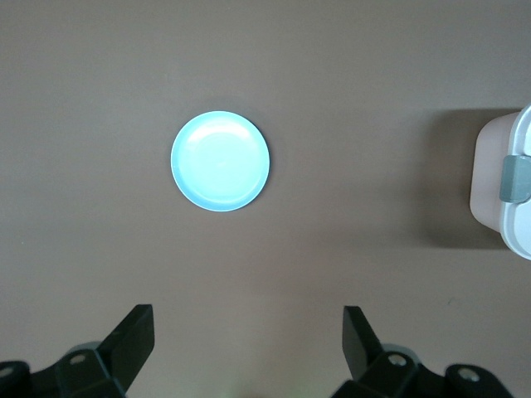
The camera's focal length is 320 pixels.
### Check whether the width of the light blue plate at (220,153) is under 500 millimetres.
yep

